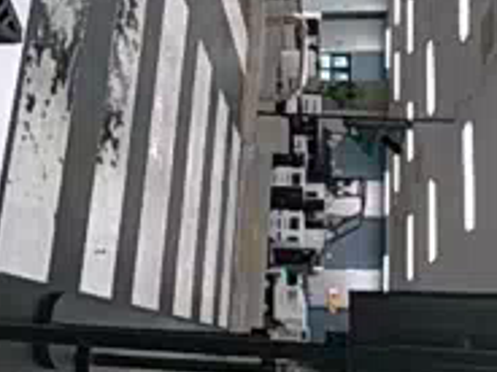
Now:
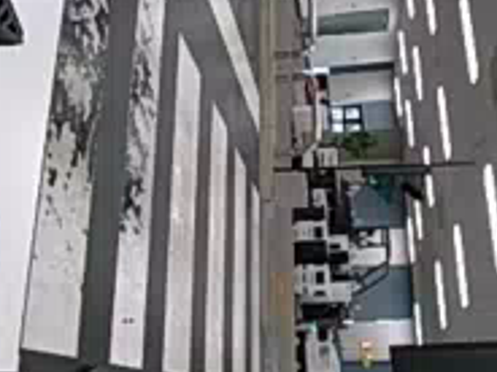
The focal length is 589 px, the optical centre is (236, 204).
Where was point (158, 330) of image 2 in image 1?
[129, 262]
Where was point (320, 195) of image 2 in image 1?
[301, 142]
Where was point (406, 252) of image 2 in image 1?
[381, 204]
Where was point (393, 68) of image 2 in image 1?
[385, 18]
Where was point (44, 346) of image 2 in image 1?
[14, 269]
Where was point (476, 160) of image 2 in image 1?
[457, 118]
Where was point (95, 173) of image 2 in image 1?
[75, 103]
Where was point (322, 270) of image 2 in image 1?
[297, 217]
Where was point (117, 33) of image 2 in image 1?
out of view
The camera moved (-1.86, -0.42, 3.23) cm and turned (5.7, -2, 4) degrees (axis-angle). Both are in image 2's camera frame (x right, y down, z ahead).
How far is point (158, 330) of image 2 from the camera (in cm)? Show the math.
In image 1: (129, 262)
Lens distortion: small
Corrected for the turn = (129, 262) rotated by (-5.7, 2, -4) degrees = (155, 328)
Parallax in x = 155 - 158 = -3 px, too small to triangulate
Estimated depth ~ 324.1 cm
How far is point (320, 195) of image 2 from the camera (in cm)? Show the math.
In image 1: (301, 142)
Lens distortion: small
Corrected for the turn = (301, 142) rotated by (-5.7, 2, -4) degrees = (319, 196)
Parallax in x = 319 - 320 = -1 px, too small to triangulate
Estimated depth ~ 995.5 cm
